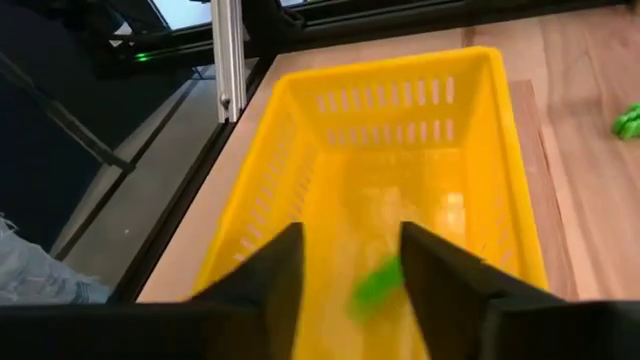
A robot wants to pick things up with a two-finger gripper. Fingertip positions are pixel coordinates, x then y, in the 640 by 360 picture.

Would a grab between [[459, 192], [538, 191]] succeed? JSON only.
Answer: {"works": true}

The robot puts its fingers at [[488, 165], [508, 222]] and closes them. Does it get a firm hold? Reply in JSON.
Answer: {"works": false, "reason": "too_narrow"}

